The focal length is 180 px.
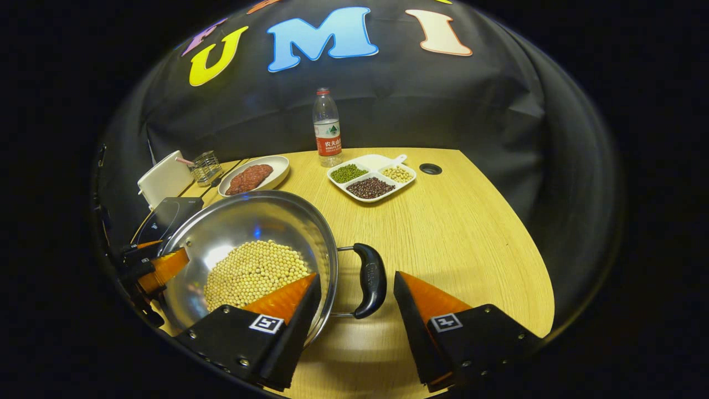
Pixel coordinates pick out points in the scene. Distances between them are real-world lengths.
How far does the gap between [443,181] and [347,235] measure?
0.24 m

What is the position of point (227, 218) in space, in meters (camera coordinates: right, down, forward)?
(-0.203, 0.026, 0.229)

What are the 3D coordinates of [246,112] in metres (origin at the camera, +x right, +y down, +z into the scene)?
(-0.379, -0.357, 0.452)

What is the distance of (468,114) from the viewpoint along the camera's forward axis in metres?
0.39

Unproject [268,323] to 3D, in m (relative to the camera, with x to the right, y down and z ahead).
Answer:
(-0.044, 0.069, 0.062)

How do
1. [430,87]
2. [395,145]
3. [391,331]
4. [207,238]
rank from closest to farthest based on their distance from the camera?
1. [391,331]
2. [207,238]
3. [430,87]
4. [395,145]

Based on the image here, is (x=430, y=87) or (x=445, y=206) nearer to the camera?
(x=445, y=206)

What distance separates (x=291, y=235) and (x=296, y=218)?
0.03 meters

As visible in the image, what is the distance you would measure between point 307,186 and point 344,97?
312mm

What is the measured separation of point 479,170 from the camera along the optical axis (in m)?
0.37

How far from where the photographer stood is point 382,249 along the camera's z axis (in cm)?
22.5

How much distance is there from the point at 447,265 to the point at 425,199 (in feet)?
0.48

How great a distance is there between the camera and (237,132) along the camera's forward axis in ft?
1.64

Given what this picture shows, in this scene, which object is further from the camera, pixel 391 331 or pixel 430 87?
pixel 430 87

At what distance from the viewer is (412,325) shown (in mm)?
82

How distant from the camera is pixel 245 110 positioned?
444 millimetres

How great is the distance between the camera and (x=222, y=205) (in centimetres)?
22.3

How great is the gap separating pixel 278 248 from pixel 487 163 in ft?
2.12

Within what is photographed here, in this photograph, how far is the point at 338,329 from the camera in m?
0.14

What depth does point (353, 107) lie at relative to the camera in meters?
0.44

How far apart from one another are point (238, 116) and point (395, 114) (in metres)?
0.54

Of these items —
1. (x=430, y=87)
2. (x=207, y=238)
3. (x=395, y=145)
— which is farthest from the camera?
(x=395, y=145)
